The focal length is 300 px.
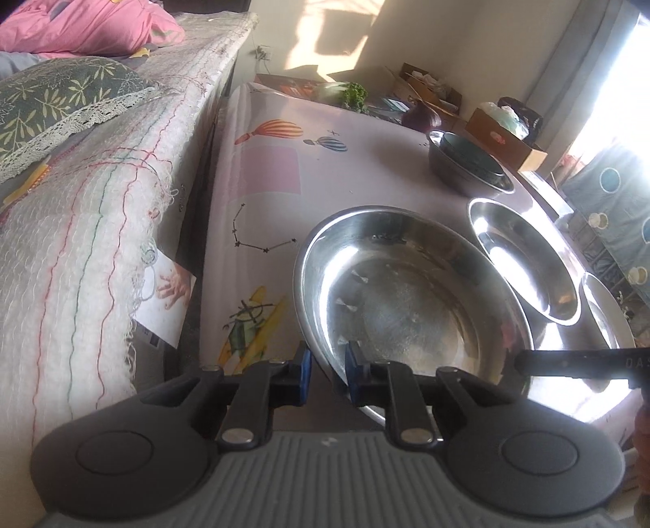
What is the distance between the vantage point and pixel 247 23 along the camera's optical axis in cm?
100.0

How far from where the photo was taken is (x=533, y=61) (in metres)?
1.06

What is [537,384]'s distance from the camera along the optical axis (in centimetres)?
22.9

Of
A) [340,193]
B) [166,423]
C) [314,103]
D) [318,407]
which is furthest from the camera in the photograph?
[314,103]

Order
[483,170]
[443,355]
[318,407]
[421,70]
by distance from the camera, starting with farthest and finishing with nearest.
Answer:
[421,70], [483,170], [443,355], [318,407]

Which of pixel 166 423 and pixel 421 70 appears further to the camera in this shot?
pixel 421 70

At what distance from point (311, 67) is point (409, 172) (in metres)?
1.72

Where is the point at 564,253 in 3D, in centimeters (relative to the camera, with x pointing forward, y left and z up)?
(46.5, -47.1, 4.7)

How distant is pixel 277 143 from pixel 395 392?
1.141ft

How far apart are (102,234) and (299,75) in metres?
2.00

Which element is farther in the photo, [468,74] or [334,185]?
[468,74]

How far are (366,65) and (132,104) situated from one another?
1.92 meters

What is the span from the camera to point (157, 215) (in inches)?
6.67

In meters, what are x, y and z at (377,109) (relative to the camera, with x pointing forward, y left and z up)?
(0.747, -0.138, 0.467)

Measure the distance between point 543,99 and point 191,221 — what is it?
6.148 ft

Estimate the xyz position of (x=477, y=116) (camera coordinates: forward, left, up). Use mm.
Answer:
(1040, -635, 677)

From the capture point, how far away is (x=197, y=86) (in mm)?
321

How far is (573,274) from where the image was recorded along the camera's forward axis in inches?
16.64

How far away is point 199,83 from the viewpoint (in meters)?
0.34

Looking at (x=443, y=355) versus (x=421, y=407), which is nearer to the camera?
(x=421, y=407)

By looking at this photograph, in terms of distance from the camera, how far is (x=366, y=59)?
5.268 feet

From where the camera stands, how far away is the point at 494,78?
50.23 inches

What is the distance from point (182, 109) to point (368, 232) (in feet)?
0.75
